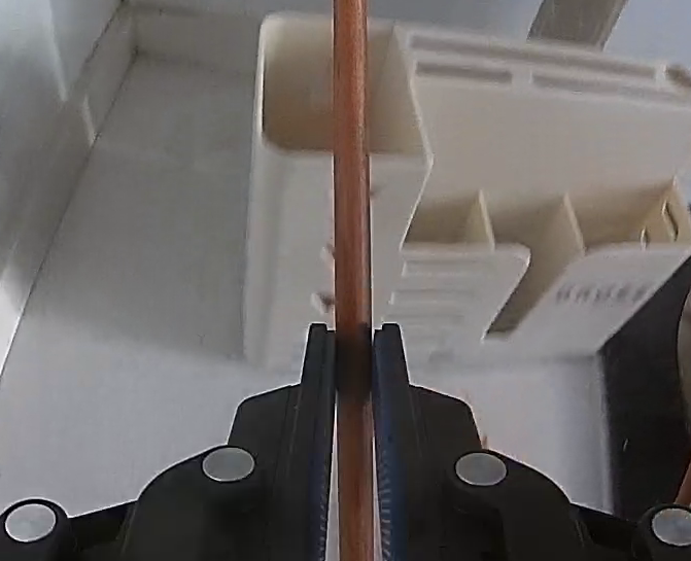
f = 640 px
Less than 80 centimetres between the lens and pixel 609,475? Yes.
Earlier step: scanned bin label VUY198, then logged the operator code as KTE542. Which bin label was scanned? VUY198
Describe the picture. A black two-fingered gripper holds a reddish-brown rod above a white surface, with a cream plastic compartmented holder behind it.
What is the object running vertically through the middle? A reddish-brown rod or stick
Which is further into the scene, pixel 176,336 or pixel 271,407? pixel 176,336
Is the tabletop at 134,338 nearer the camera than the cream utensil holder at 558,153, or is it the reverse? cream utensil holder
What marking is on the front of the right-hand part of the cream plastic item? It has a row of blurry grey lettering.
